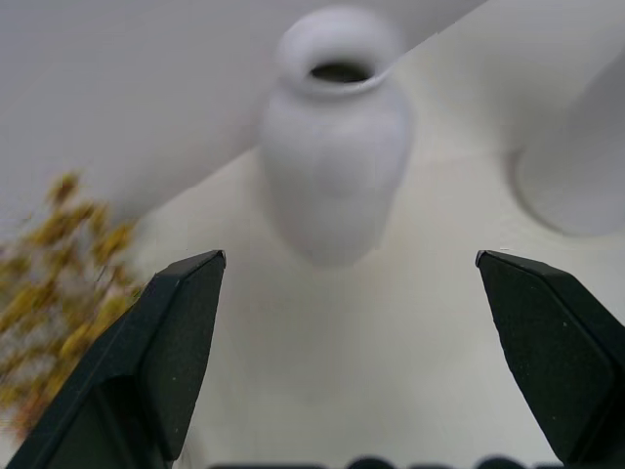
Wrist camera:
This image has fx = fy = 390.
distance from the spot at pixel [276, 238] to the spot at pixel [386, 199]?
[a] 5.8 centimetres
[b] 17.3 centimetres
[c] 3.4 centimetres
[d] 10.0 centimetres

[d]

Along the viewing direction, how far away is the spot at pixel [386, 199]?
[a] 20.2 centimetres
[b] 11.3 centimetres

[a]

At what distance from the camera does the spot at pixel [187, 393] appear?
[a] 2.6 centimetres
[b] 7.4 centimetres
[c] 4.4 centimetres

[b]

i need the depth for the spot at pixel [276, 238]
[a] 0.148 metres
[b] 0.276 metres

[b]

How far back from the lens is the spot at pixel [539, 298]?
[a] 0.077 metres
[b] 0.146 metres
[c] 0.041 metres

[a]

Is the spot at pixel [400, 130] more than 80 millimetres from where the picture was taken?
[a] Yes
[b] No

[a]

